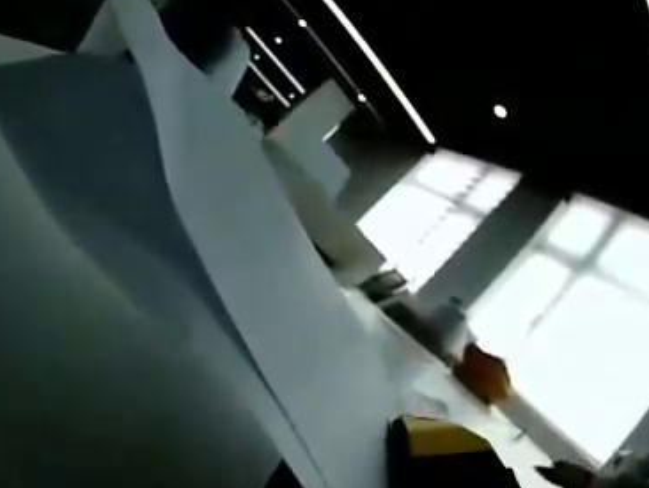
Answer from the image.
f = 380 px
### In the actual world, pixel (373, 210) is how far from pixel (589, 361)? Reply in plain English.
From pixel (373, 210) to pixel (589, 361) it is 3.32 meters.

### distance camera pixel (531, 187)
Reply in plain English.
The distance between the camera and pixel (531, 187) comes out to 3.26 meters.

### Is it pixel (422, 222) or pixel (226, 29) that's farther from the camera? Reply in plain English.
Looking at pixel (422, 222) and pixel (226, 29), the one further back is pixel (422, 222).

